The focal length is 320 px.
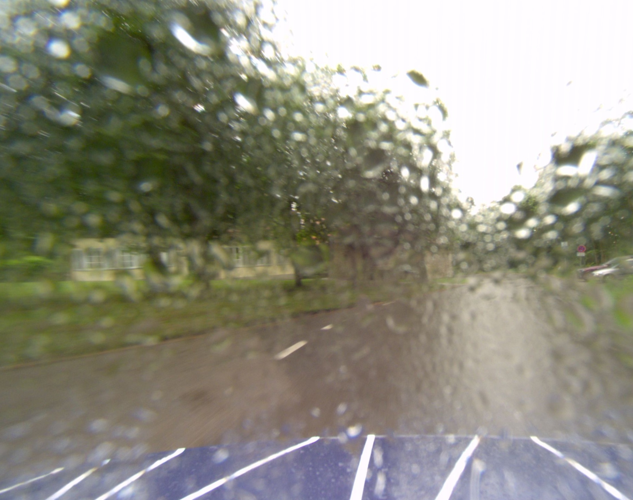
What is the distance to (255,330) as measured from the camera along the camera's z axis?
10651mm

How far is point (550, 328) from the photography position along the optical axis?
750cm

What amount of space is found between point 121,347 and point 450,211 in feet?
67.9

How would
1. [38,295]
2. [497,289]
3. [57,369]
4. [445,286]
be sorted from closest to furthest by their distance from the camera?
[57,369] < [38,295] < [497,289] < [445,286]

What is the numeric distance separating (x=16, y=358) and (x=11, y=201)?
707 cm

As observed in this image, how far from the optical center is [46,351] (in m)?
7.83

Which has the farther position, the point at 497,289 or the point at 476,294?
the point at 497,289

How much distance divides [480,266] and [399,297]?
211 feet

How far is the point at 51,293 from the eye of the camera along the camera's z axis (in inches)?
704

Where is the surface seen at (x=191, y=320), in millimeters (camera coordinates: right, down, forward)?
(-3593, 2133, 10135)

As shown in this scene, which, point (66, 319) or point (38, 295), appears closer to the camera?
point (66, 319)

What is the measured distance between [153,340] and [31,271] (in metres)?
25.4

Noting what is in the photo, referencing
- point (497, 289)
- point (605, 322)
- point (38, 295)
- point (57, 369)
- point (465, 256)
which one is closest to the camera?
point (57, 369)

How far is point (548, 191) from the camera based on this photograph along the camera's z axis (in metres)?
30.4

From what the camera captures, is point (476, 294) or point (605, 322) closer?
point (605, 322)

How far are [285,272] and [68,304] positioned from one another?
18.3 meters

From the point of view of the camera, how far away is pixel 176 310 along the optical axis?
1108 cm

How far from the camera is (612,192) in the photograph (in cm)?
2905

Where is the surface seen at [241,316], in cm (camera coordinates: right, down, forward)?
(-235, 224, 1101)

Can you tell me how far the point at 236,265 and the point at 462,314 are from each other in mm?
24034

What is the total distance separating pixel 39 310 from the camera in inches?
513

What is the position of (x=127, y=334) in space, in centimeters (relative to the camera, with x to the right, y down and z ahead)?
(-470, 219, 897)

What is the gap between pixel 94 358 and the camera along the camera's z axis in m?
7.96
